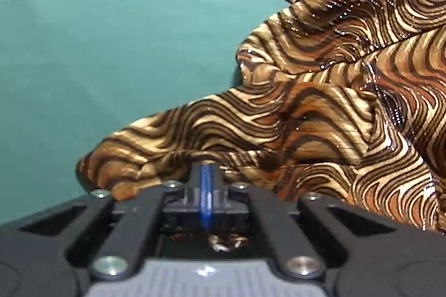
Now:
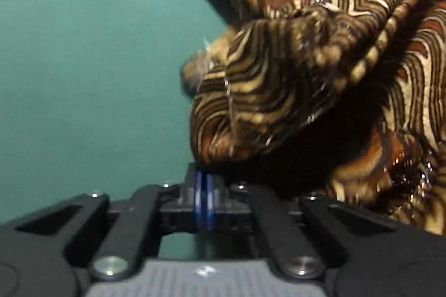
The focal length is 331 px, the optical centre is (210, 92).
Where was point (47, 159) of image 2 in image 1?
[122, 30]
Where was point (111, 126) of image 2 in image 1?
[182, 16]
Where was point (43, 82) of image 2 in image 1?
out of view
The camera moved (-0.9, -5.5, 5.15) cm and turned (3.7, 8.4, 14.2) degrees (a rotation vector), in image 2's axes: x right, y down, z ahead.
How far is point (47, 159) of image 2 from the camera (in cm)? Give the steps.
In image 1: (122, 30)
Lens distortion: too large to triangulate
Estimated depth ≈ 19.7 cm
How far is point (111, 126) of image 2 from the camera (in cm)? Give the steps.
In image 1: (182, 16)
Lens distortion: small
Corrected for the turn = (182, 16) rotated by (-3.7, -8.4, -14.2) degrees = (118, 52)
Parallax in y = 52 - 126 = -74 px
Pixels from centre = 52 - 92 = -40 px
Depth = (focal length * move down - pixels from centre * move ahead) / parallax = (331 * (-5.5) - (-40) * 5.15) / (-74) = (-1820.5 - (-206)) / (-74) = -1614.5 / (-74) = 21.8 cm
